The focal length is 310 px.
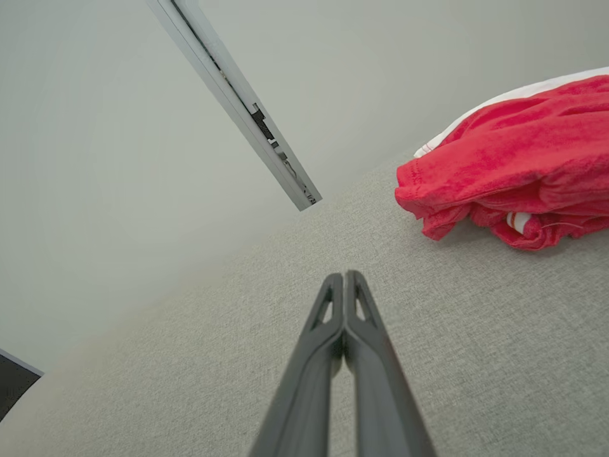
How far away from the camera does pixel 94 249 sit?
83.8cm

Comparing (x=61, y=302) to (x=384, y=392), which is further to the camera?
(x=61, y=302)

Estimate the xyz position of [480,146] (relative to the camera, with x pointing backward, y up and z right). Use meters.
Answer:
(-0.195, 0.054, 0.113)

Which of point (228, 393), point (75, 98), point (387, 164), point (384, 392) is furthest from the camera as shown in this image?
point (75, 98)

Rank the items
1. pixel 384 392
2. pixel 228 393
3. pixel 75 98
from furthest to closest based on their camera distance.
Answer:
1. pixel 75 98
2. pixel 228 393
3. pixel 384 392

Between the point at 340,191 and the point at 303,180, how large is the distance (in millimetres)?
339

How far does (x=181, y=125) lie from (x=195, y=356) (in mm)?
547

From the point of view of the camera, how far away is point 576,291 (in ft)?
0.522

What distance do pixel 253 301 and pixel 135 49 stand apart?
1.928ft

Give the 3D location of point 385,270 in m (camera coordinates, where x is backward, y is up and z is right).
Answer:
(-0.254, -0.034, 0.067)

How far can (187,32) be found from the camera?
2.115ft

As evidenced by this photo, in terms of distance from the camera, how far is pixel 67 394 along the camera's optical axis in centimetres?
43.7

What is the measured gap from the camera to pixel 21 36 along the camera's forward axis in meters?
0.635

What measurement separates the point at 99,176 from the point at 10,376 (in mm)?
1142

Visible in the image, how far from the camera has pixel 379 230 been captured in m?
0.306

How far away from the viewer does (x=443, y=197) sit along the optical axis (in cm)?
20.2

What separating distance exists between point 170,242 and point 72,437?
54.1 centimetres

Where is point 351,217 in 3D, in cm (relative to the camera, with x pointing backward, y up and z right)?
(-36.3, 1.3, 5.5)

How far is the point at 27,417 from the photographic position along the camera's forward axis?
481mm

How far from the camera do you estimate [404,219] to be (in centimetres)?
29.7

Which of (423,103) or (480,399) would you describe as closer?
(480,399)

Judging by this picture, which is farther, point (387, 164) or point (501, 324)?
point (387, 164)

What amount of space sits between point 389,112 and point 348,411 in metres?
0.664
